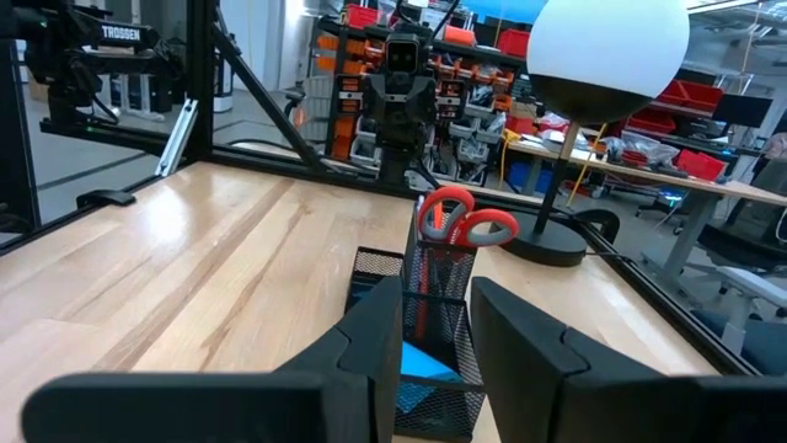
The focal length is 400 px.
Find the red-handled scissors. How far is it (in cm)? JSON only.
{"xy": [462, 220], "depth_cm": 30.8}
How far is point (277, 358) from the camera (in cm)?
31.5
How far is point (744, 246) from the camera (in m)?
2.472
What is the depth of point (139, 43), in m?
0.715
